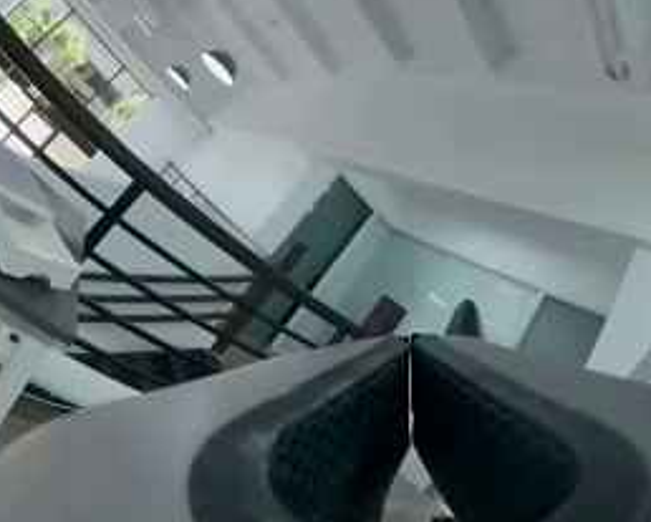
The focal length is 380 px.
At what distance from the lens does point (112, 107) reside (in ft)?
22.89

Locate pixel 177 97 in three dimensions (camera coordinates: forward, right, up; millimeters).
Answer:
(7420, -3181, 3194)

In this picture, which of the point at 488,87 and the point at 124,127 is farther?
the point at 124,127

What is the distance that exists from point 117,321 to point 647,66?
3361 mm

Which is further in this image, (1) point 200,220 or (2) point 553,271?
(2) point 553,271

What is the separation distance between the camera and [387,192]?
486.1cm

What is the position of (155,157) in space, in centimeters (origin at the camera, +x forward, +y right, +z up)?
(787.0, -366.0, 200.4)

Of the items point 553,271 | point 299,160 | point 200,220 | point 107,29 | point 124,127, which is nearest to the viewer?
point 200,220

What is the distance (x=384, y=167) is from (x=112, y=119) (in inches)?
250.63

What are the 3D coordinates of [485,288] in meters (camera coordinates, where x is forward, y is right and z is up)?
(4.352, 1.854, -0.394)

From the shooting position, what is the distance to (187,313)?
188.1 centimetres

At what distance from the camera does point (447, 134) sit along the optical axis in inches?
118.66

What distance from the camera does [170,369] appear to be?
3.30 m

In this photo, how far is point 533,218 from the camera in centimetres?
222.6

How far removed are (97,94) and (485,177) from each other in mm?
7475

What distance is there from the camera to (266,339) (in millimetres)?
5337

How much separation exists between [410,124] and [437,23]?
1125 millimetres

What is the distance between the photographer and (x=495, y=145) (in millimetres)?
2599

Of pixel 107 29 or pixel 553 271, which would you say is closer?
pixel 553 271

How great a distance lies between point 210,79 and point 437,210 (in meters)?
5.74

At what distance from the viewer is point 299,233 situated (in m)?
5.05

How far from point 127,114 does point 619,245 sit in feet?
27.31

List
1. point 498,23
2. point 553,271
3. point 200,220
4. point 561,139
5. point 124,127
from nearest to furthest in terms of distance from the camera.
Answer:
point 200,220
point 561,139
point 498,23
point 553,271
point 124,127
